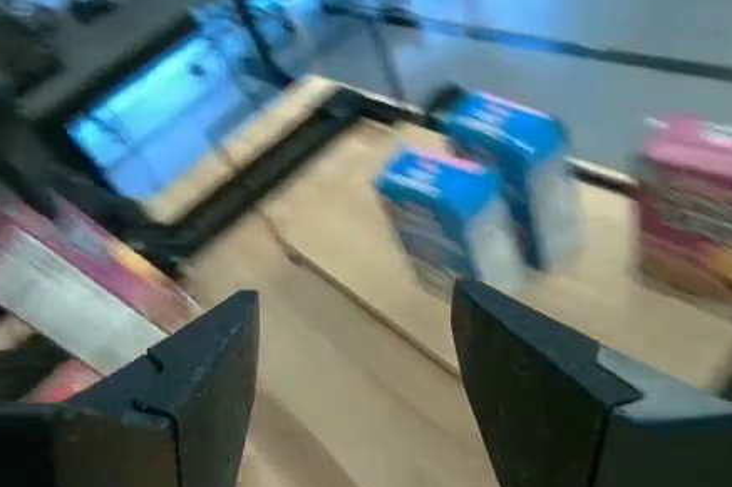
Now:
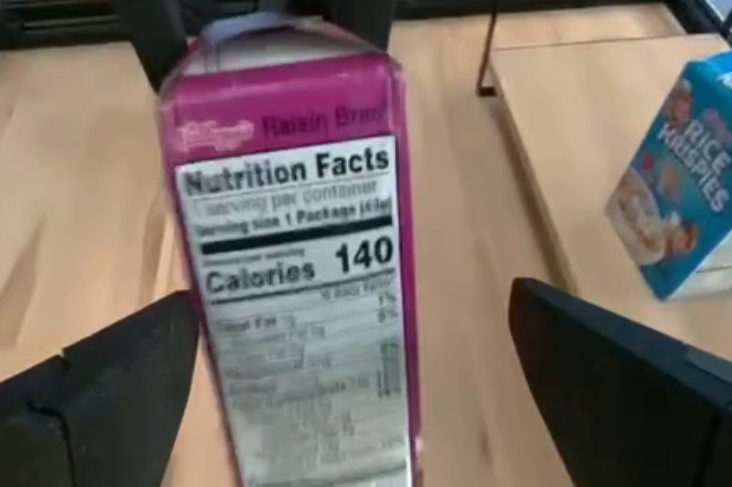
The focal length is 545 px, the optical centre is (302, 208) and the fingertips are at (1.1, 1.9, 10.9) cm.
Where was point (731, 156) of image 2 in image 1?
[438, 222]
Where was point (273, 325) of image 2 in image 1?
out of view
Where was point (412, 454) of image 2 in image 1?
out of view
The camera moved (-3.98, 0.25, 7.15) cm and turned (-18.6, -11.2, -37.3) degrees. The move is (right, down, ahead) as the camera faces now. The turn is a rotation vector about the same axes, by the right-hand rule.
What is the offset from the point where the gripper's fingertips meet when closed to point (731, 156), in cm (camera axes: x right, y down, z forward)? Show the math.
Match in image 1: (438, 222)
Lens distortion: small
Without the rotation = (438, 222) rotated by (18.6, 11.2, 37.3) degrees = (573, 173)
Disparity in x = 573 - 731 = -158 px
Pixels from centre = 573 - 302 = 271 px
Depth = (focal length * move right - pixels from centre * move ahead) / disparity = (545 * (-3.98) - 271 * 7.15) / (-158) = (-2169.1 - 1937.65) / (-158) = -4106.75 / (-158) = 26.0 cm
Right of the camera: about 20.7 cm
Down from the camera: about -2.5 cm
From the fingertips = (right, down, depth) - fingertips = (20.7, -2.5, 26.0) - (1.1, 1.9, 10.9) = (19.6, -4.4, 15.1) cm
Would closing now pinch that exact spot? no
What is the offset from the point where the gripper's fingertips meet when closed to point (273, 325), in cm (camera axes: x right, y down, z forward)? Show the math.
Match in image 1: out of view, so can't triangulate
Depth: about 10.1 cm
Right of the camera = (x - centre x) * depth / focal length = (273 - 302) * 10.1 / 545 = -0.5 cm
Down from the camera = (y - centre y) * depth / focal length = (325 - 208) * 10.1 / 545 = 2.2 cm
From the fingertips = (right, down, depth) - fingertips = (-0.5, 2.2, 10.1) - (1.1, 1.9, 10.9) = (-1.6, 0.3, -0.8) cm
Would closing now pinch that exact spot? yes
